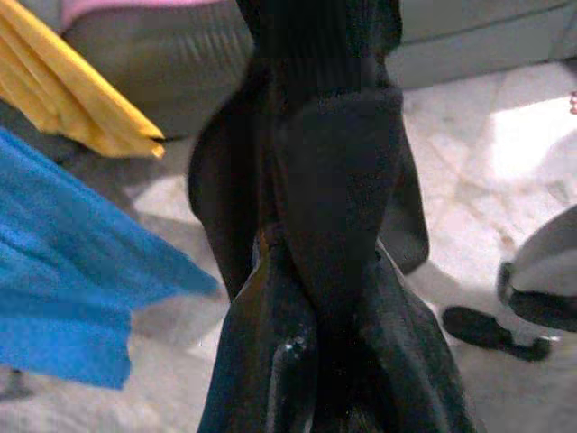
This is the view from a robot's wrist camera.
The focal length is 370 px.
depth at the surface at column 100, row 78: 63.9 centimeters
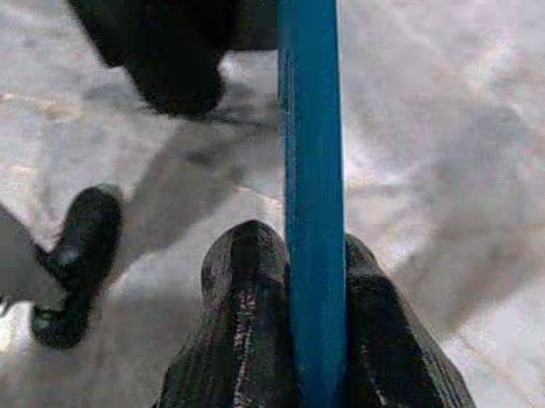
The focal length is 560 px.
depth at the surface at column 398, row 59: 65.4 centimeters
